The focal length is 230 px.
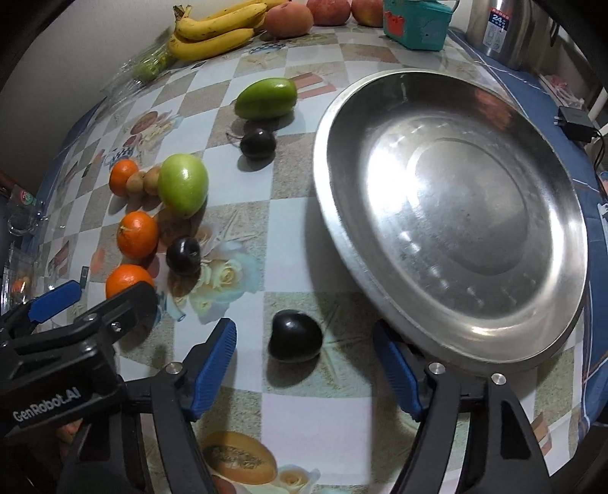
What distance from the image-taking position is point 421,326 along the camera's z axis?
90 millimetres

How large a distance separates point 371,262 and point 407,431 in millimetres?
104

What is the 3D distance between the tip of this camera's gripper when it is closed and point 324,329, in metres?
0.01

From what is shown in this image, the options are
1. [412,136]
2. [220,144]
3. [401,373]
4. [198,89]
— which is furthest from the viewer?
[198,89]

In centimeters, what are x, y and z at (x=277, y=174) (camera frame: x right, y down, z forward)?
(-1.8, -6.2, 15.7)

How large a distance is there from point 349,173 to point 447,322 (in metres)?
0.10

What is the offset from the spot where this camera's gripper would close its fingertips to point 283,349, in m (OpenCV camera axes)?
(-0.011, 0.006, -0.022)

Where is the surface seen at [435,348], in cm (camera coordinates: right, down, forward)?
(5.8, 3.8, 8.5)

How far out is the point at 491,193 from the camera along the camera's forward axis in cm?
12.9

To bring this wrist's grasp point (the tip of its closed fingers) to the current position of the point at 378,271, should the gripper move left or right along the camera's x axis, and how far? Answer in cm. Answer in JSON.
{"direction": "right", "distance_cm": 3.6}

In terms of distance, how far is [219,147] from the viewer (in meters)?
0.17

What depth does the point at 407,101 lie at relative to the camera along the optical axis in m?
0.15

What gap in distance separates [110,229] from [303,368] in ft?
0.74

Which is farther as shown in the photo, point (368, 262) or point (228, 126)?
point (228, 126)

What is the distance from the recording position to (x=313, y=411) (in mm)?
113

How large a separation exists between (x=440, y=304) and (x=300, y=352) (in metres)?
0.09

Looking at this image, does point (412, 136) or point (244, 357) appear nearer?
point (244, 357)

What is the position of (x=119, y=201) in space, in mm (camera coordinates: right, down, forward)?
(-195, -64, 185)

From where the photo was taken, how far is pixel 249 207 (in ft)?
0.50

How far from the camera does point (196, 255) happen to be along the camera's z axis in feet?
0.45

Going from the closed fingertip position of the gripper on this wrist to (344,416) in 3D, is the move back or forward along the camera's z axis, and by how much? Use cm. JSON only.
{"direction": "back", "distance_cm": 2.0}

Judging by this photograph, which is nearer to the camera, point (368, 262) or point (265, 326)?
point (368, 262)

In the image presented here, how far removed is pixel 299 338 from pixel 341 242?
0.05 meters

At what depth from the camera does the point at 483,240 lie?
122 mm

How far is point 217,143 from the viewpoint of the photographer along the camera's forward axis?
177 millimetres

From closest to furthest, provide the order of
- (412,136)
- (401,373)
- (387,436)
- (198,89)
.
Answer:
(401,373) → (387,436) → (412,136) → (198,89)

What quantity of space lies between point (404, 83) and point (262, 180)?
0.475 feet
